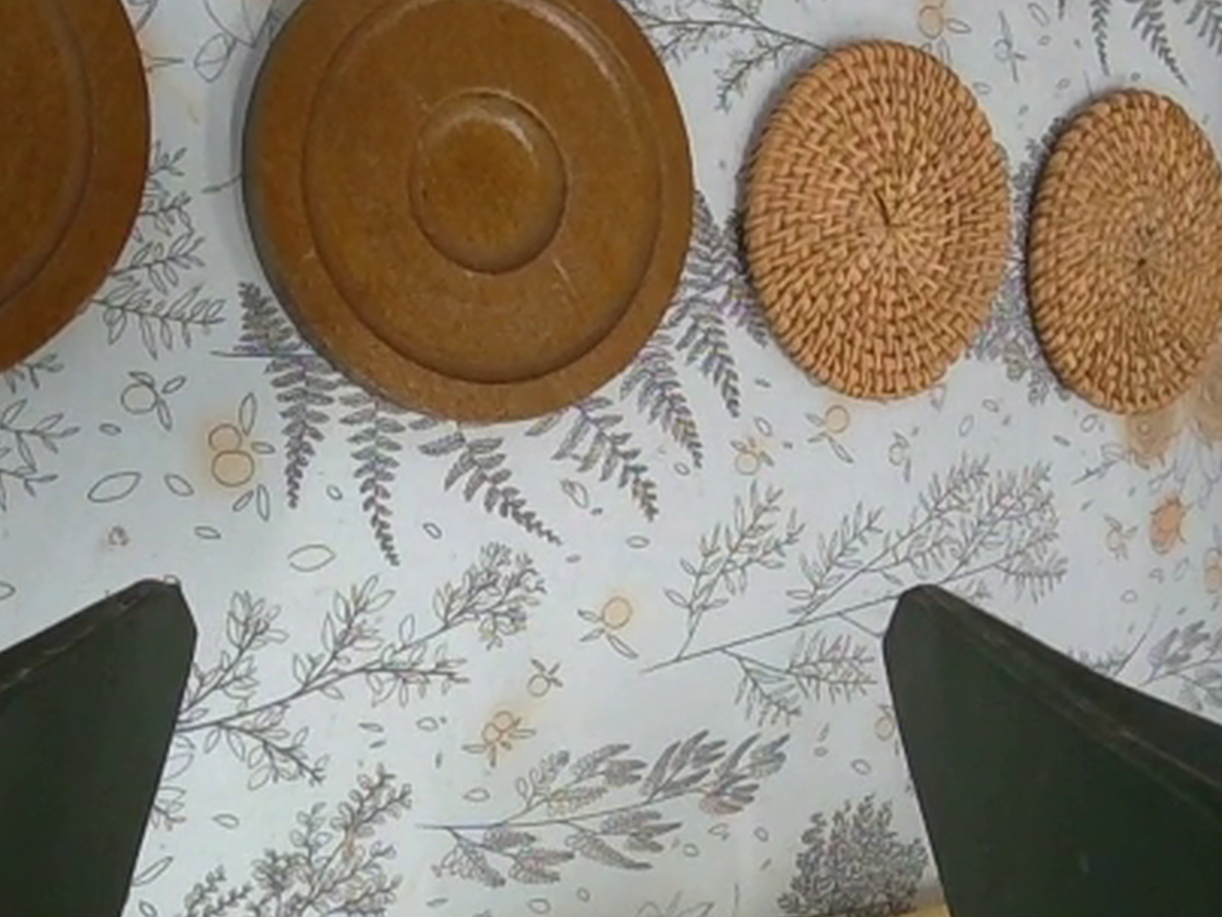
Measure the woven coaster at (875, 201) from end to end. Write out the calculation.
Actual size ≈ 9.7 cm
Edges: (877, 43), (877, 397)
Size in pixels = 397 − 43 = 354 px
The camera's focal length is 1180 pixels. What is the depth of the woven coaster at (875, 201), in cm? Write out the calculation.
Depth = focal length × actual size ÷ size in pixels = 1180 × 9.7 ÷ 354 = 32.3 cm
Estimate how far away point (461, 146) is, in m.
0.27
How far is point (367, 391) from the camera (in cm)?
26.4
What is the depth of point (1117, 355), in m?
0.39
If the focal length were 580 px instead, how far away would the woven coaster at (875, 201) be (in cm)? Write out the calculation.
Depth = focal length × actual size ÷ size in pixels = 580 × 9.7 ÷ 354 = 15.9 cm
